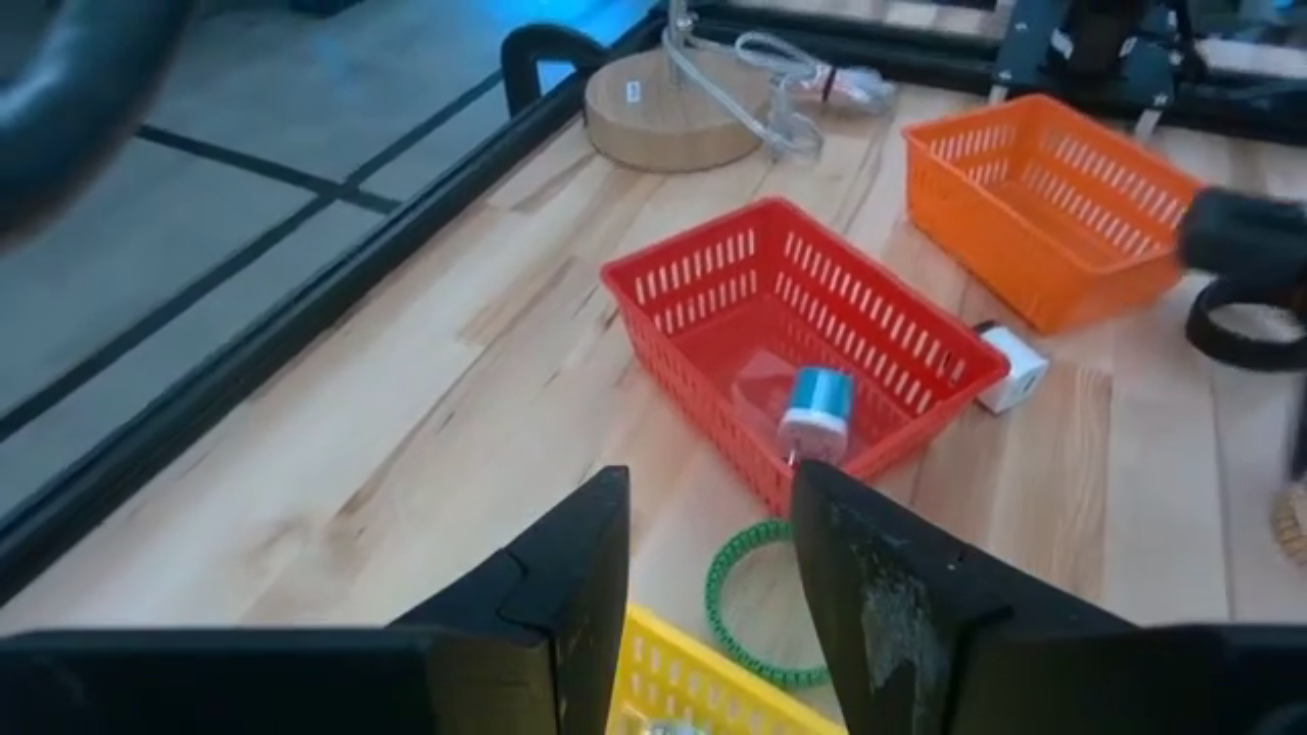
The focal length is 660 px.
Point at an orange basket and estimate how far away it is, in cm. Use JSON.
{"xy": [1052, 174], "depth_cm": 42.0}
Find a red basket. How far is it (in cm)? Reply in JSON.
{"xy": [805, 335], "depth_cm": 35.7}
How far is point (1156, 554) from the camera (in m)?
0.27
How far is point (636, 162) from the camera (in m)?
0.48
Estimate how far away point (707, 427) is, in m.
0.30
